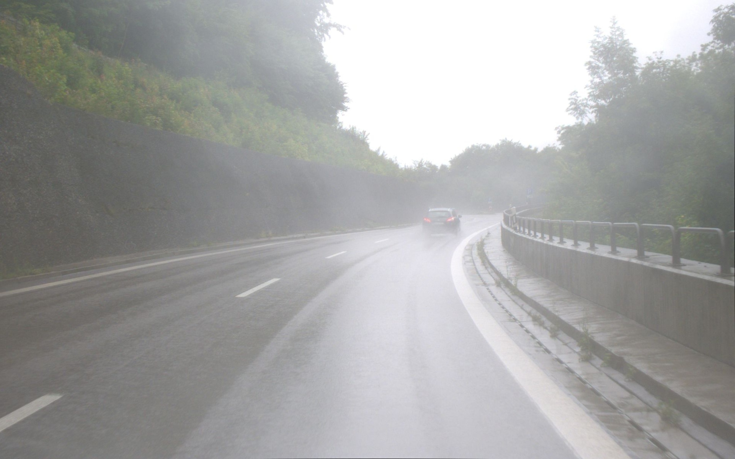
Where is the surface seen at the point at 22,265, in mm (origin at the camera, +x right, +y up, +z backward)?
(-7191, -841, -27480)

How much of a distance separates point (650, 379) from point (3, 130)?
21.8 m

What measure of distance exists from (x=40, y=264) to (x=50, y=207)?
464 cm

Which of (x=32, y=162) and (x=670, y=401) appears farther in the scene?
(x=32, y=162)

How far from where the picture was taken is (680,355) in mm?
12243

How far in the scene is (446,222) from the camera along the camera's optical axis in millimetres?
65314

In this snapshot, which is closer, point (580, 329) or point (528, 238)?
point (580, 329)

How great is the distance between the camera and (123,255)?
33823 mm

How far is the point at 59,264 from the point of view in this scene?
1104 inches

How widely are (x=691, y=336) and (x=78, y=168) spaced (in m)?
24.8

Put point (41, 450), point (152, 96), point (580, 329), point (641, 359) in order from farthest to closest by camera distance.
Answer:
point (152, 96) → point (580, 329) → point (641, 359) → point (41, 450)

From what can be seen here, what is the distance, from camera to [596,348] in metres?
13.7

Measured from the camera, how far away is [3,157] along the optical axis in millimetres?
29201

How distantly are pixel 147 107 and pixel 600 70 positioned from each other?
18.2 meters

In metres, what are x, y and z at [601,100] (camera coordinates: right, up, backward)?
(9.45, 4.97, -52.52)

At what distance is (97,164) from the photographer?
3712 centimetres

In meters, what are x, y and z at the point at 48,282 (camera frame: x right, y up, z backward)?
(-6.26, -1.12, -25.97)

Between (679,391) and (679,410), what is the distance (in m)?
0.15

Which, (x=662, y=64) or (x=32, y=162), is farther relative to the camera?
(x=662, y=64)

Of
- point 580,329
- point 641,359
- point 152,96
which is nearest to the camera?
point 641,359

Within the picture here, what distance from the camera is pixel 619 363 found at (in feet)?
40.8

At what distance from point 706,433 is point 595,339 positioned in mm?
5046

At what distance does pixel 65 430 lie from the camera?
9.03m
